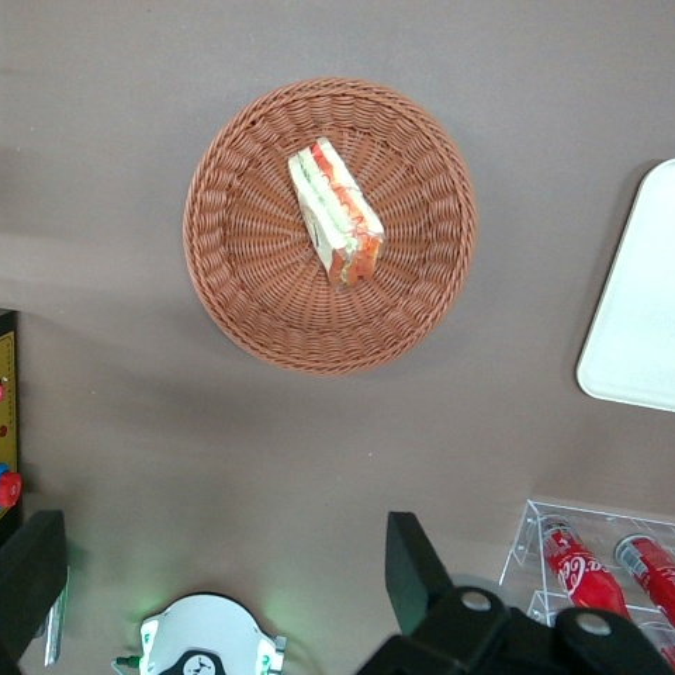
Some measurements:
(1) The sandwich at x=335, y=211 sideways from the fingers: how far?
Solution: Right 7.2 cm.
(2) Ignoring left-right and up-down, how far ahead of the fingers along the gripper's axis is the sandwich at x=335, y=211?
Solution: Approximately 35.0 cm.
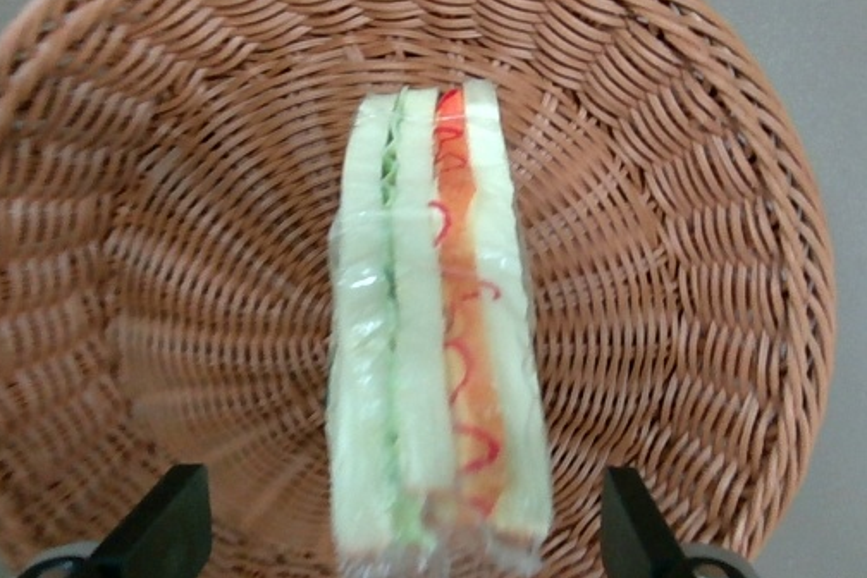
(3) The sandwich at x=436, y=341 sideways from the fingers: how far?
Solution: Right 0.6 cm.
